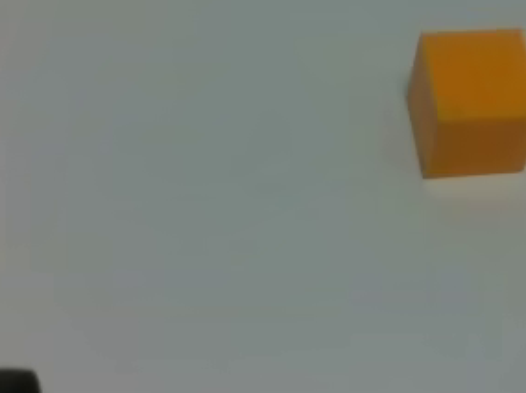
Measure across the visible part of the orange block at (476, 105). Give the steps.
Real size ≈ 5.3 cm
Opposite edges: (472, 32), (481, 174)
Size in the image = √((481 - 472)² + (174 - 32)²) = 142 px
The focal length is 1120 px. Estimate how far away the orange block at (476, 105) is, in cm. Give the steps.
Depth = focal length × real size / size in the image = 1120 × 5.3 / 142 = 41.8 cm
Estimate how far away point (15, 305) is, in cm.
37.0
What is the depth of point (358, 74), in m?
0.448
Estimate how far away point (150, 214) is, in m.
0.397
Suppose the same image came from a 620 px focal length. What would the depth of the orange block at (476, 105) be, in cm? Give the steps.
Depth = focal length × real size / size in the image = 620 × 5.3 / 142 = 23.1 cm
